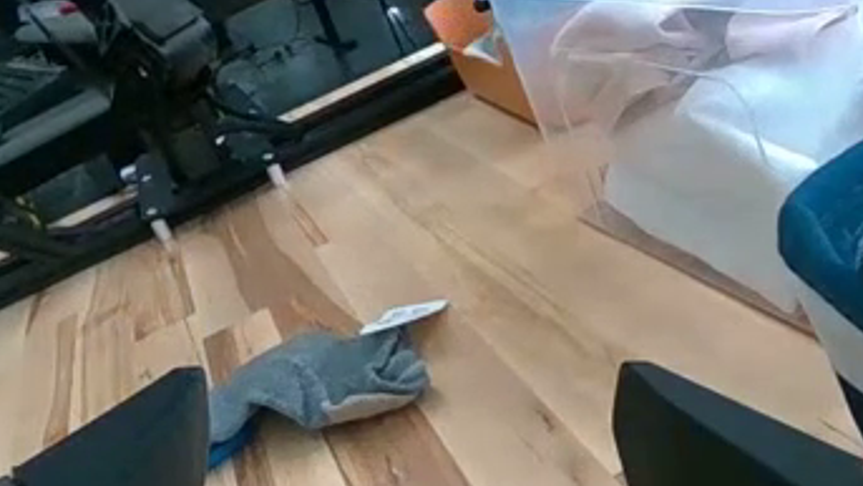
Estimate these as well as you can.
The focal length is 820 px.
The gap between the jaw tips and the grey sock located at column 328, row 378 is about 29.3 centimeters.
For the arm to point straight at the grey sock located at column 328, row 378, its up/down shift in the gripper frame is 14.1 centimeters down.
